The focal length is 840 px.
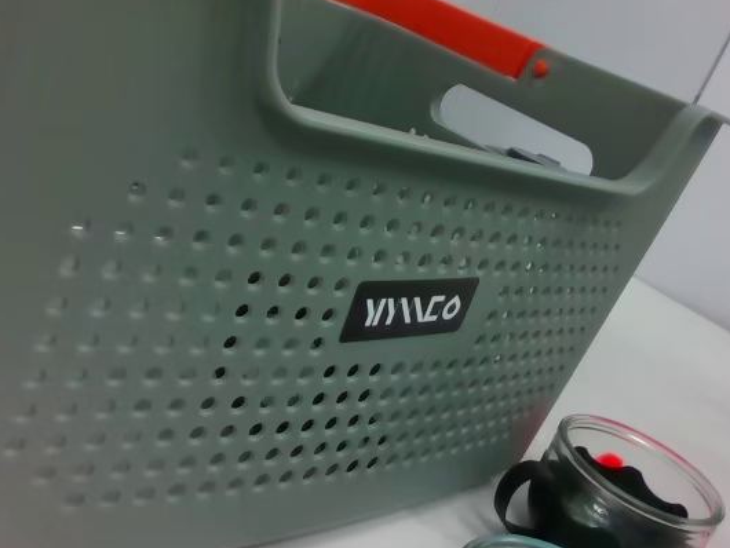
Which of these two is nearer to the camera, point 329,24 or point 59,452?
point 59,452

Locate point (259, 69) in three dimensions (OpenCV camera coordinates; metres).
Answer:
(-0.023, -0.046, 0.186)

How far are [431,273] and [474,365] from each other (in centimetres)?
6.3

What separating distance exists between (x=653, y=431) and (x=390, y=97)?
0.274m

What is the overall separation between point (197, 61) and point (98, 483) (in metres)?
0.119

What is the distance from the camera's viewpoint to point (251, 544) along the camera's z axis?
0.285 m

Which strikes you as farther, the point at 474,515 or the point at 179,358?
the point at 474,515

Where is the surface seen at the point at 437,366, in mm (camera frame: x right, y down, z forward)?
(26, 33, 300)

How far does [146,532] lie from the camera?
249 millimetres

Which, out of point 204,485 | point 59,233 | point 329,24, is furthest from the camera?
point 329,24

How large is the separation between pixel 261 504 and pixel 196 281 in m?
0.097

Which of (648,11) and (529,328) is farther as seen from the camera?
(648,11)

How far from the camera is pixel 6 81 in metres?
0.162

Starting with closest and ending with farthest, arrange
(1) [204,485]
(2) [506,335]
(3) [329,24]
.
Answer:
(1) [204,485]
(2) [506,335]
(3) [329,24]

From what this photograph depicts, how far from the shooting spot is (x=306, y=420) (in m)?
0.266

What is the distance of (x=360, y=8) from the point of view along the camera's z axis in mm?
507

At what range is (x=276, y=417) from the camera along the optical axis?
0.841 ft

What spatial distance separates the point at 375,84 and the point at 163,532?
331 mm

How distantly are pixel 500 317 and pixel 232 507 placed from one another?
118 mm

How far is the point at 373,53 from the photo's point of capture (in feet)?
1.672

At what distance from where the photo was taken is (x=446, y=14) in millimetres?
490

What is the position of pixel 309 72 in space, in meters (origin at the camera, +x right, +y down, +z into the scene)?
(-0.034, -0.123, 0.509)

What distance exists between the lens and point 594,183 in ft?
0.959
